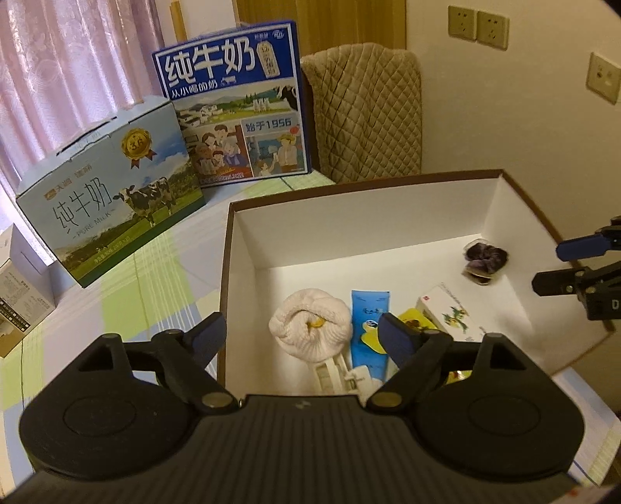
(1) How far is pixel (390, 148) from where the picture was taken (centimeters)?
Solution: 74.9
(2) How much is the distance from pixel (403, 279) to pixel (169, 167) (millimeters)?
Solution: 377
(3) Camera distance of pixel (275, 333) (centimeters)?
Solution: 25.9
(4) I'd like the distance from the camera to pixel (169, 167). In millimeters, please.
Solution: 405
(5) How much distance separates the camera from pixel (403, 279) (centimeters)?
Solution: 34.9
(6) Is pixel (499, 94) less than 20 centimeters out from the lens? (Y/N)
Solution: N.
